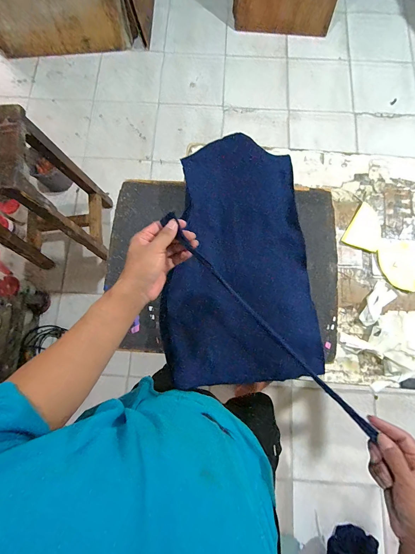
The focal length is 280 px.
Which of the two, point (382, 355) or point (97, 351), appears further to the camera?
point (382, 355)

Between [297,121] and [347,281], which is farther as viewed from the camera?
[297,121]

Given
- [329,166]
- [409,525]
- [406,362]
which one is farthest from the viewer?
[329,166]

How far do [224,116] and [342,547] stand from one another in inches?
89.08

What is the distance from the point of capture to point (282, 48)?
1858mm

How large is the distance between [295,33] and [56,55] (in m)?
1.62

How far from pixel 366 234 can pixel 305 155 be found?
26.7cm

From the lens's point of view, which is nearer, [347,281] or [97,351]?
[97,351]

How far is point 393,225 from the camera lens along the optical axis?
724 millimetres

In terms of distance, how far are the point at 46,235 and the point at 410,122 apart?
86.68 inches

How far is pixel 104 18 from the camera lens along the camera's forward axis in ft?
5.76

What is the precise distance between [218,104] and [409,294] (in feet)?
5.30

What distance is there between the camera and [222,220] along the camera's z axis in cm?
68.9

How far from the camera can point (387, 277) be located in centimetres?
69.1

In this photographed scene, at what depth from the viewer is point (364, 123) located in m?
1.72

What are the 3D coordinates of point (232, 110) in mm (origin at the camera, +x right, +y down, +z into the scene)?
(155, -1048, 1749)

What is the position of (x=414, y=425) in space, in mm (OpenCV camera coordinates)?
(1014, 724, 1360)

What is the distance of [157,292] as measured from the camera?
44.2cm

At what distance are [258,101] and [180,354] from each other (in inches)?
69.92

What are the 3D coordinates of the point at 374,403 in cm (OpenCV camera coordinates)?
(82.6, 62.4, 137.2)

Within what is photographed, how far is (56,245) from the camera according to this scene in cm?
148.7

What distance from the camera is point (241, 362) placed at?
641 mm

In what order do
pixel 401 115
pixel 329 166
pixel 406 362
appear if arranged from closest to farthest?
pixel 406 362 → pixel 329 166 → pixel 401 115
